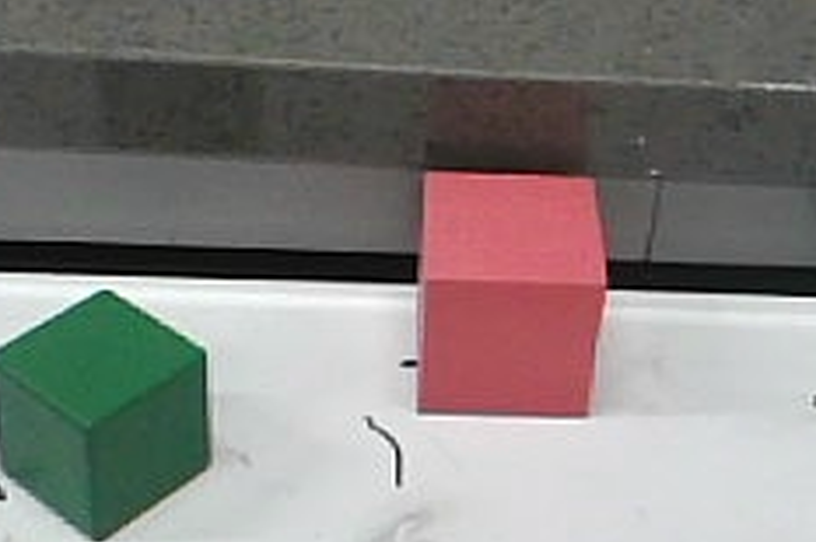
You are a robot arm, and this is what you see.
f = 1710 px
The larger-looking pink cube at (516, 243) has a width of 5.9 cm.
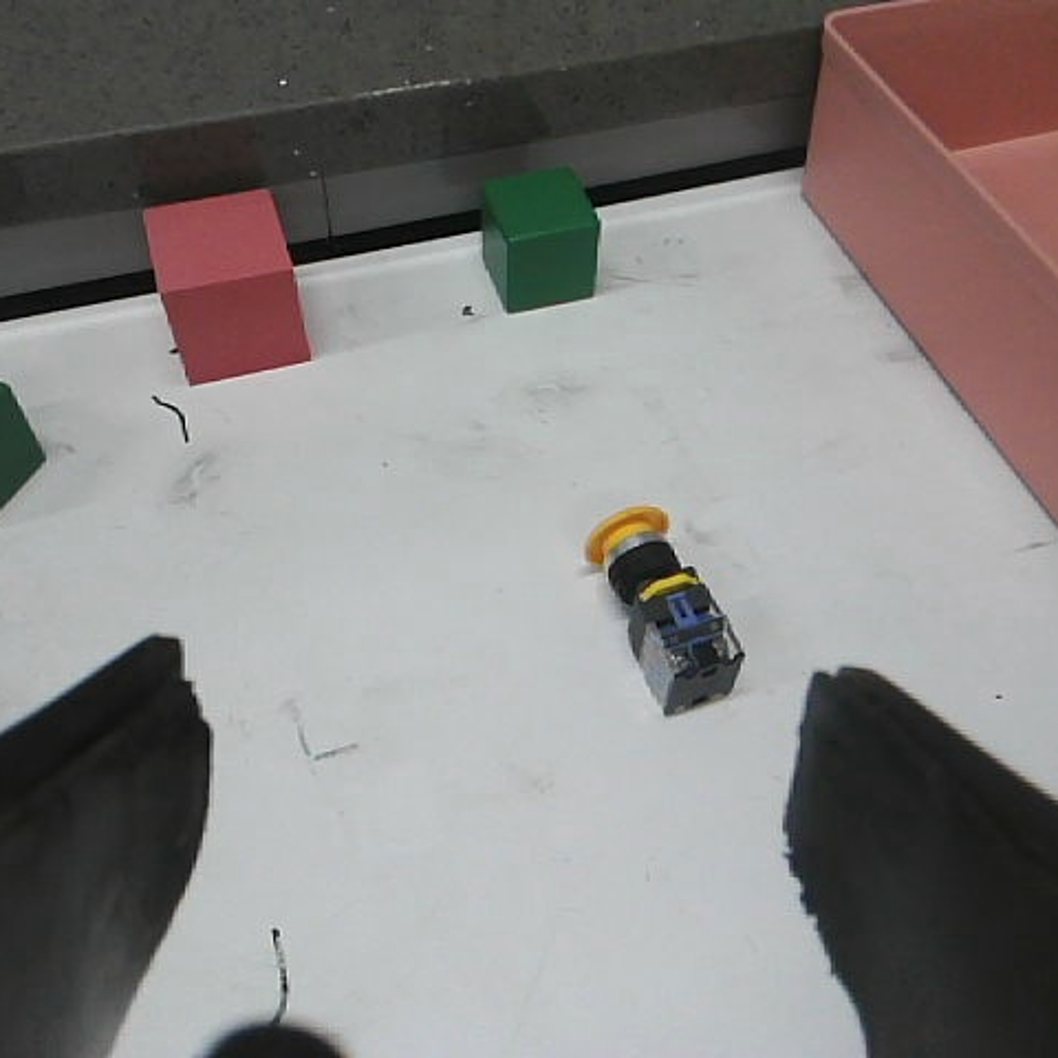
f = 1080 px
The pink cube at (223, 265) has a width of 5.6 cm.
